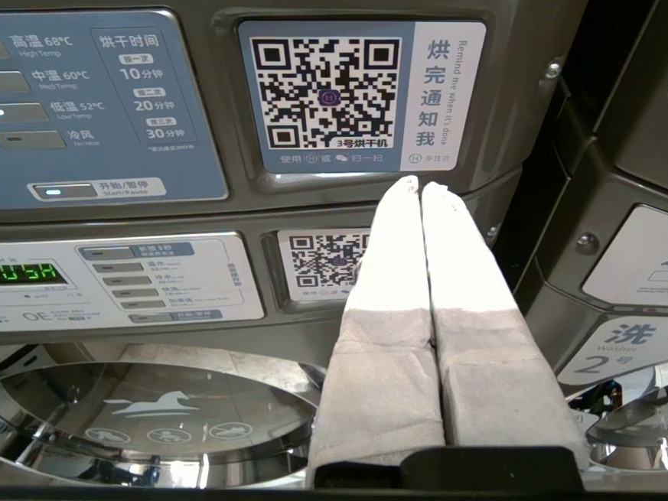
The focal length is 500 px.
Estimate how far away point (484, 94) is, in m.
0.249
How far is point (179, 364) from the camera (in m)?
0.464
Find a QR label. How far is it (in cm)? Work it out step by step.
Pixel: (327, 77)
Opposite edges: (258, 93), (397, 93)
Apparent span = 397 - 258 = 139 px
Real span ≈ 6.5 cm
Distance = focal length · real span / apparent span = 500 · 6.5 / 139 = 23.4 cm
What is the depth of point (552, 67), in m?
0.266
